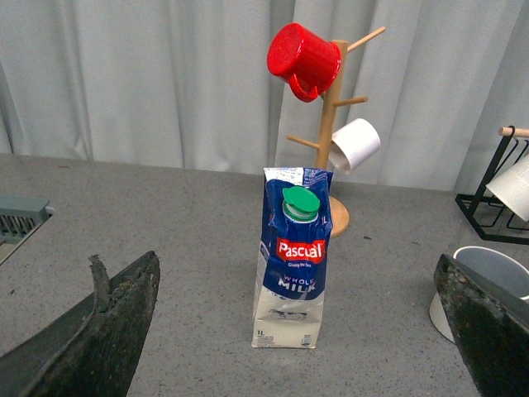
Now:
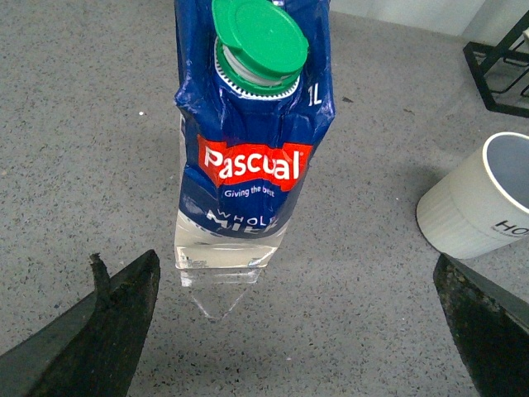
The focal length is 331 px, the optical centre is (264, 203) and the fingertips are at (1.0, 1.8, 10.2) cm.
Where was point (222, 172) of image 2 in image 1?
[287, 253]
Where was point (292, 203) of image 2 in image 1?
[321, 274]
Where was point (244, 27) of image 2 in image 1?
[294, 197]
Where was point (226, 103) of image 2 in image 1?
[288, 225]
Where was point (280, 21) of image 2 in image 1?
[308, 194]
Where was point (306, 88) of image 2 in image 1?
[320, 218]
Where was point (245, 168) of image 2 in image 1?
[297, 253]
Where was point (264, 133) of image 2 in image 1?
[304, 237]
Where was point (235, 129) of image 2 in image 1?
[292, 235]
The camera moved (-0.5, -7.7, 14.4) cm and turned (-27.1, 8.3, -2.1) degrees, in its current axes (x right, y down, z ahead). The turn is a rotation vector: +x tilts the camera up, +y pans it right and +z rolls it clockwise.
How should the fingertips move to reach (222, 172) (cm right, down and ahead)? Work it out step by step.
In image 1: (287, 253)
Lens distortion: small
With the camera's turn undone = (287, 253) rotated by (27.1, -8.3, 2.1) degrees = (239, 92)
Shift in y = 92 − 172 = -80 px
Pixels from centre = 92 − 203 = -111 px
Depth = (focal length × move down − pixels from centre × move ahead) / shift = (331 × (-7.7) − (-111) × 14.4) / (-80) = (-2548.7 − (-1598.4)) / (-80) = -950.3 / (-80) = 11.9 cm
Right of the camera = (x − centre x) × depth / focal length = (222 − 264) × 11.9 / 331 = -1.5 cm
Down from the camera = (y − centre y) × depth / focal length = (172 − 203) × 11.9 / 331 = -1.1 cm
Offset = (right, down, depth) − fingertips = (-1.5, -1.1, 11.9) − (1.0, 1.8, 10.2) = (-2.5, -2.9, 1.7) cm
Between the fingers? no
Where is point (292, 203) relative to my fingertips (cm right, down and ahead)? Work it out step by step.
In image 1: (321, 274)
Lens distortion: small
With the camera's turn undone = (321, 274) rotated by (27.1, -8.3, 2.1) degrees = (272, 115)
Shift in y = 115 − 203 = -88 px
Pixels from centre = 115 − 203 = -88 px
Depth = (focal length × move down − pixels from centre × move ahead) / shift = (331 × (-7.7) − (-88) × 14.4) / (-88) = (-2548.7 − (-1267.2)) / (-88) = -1281.5 / (-88) = 14.6 cm
Right of the camera = (x − centre x) × depth / focal length = (292 − 264) × 14.6 / 331 = 1.2 cm
Down from the camera = (y − centre y) × depth / focal length = (203 − 203) × 14.6 / 331 = 0.0 cm
Offset = (right, down, depth) − fingertips = (1.2, 0.0, 14.6) − (1.0, 1.8, 10.2) = (0.2, -1.8, 4.4) cm
Between the fingers? no
